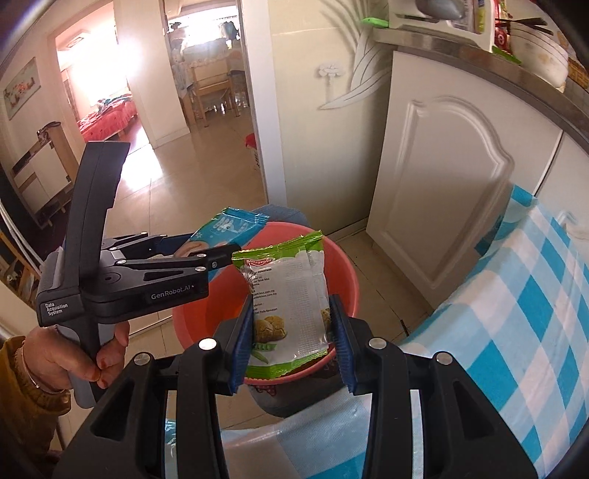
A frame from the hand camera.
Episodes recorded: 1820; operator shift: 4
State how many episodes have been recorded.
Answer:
1820 episodes have been recorded.
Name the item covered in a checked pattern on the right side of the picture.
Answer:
A blue and white checkered cloth
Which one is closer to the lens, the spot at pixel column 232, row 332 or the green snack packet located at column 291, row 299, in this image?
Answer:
spot at pixel column 232, row 332
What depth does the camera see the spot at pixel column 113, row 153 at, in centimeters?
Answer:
8.8
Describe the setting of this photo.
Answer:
It is inside a home, in a room with a tiled floor and white cabinets.
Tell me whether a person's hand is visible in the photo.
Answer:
Yes, a hand is visible at the left side of the photo.
